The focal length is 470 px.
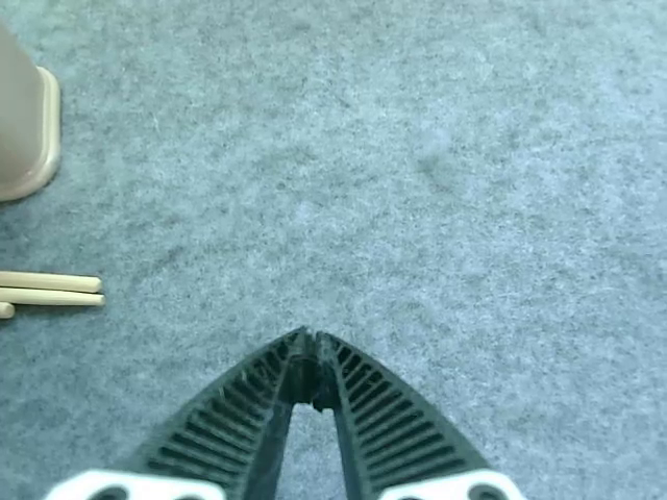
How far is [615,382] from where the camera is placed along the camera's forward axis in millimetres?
166

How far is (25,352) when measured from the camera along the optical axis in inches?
6.54

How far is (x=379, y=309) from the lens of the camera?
17.5 centimetres

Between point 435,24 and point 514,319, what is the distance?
15.9 cm

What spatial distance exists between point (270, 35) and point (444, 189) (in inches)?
4.75

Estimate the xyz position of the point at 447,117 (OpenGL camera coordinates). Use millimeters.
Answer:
(47, 61, -216)

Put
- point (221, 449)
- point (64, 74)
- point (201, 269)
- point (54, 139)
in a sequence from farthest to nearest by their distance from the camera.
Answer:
point (64, 74) → point (54, 139) → point (201, 269) → point (221, 449)

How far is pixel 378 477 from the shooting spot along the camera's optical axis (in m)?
0.078

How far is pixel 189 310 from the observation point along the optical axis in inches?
6.83

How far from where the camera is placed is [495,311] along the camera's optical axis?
0.577ft

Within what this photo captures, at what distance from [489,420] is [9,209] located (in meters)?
0.202

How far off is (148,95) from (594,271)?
207mm

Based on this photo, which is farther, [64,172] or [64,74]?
[64,74]

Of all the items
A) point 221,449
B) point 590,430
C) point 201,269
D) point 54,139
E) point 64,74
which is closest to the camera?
point 221,449

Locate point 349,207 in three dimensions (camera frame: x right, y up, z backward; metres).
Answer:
(0.002, 0.018, -0.194)

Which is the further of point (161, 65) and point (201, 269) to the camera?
point (161, 65)

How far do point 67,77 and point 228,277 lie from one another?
0.134 m

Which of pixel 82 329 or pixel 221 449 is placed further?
pixel 82 329

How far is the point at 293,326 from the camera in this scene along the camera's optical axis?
0.172 meters

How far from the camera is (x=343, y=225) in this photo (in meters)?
0.190

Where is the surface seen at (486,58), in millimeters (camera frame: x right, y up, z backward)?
(70, 95, -234)

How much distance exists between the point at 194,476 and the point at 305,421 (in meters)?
0.085

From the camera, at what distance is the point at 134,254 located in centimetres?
18.3
